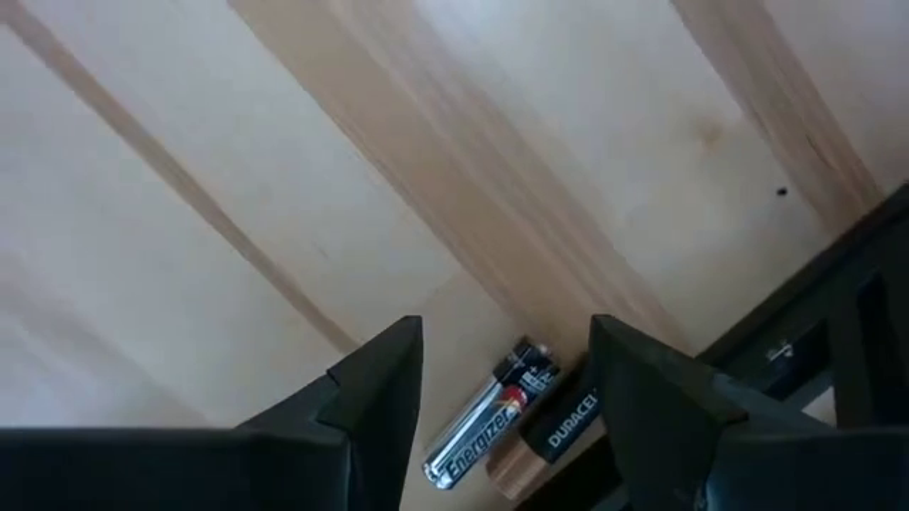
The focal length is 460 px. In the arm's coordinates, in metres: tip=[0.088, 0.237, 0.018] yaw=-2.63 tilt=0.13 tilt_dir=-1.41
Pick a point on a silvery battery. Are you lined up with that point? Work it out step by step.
Silvery battery: pixel (526, 374)
Spot straight below the gripper: (491, 299)
Offset right in the picture ≈ 0.010 m
Offset up in the picture ≈ -0.023 m
Picture right, in the arm's axes = (cos(yaw), sin(yaw)) = (cos(-2.63), sin(-2.63)) = (-0.872, -0.490)
Picture up, in the arm's axes = (-sin(yaw), cos(yaw)) = (0.490, -0.872)
Move = offset right × picture right + offset up × picture up = 0.010 × (-0.872, -0.490) + (-0.023) × (0.490, -0.872) = (-0.020, 0.015) m
New position = tip + move = (0.088, 0.237) + (-0.020, 0.015) = (0.068, 0.252) m
Distance to move = √((-0.020)² + 0.015²) = 0.025 m
Lined up (within 0.02 m)? 0.025 ≥ 0.02, so no
